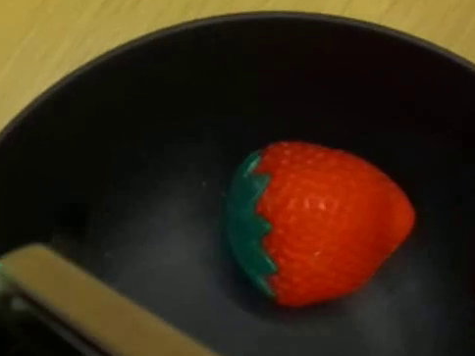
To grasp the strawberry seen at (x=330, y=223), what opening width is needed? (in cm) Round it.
That'd be about 5 cm.
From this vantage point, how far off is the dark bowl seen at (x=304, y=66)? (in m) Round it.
Roughly 0.19 m.
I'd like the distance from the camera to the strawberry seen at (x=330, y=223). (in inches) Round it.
7 in, roughly.
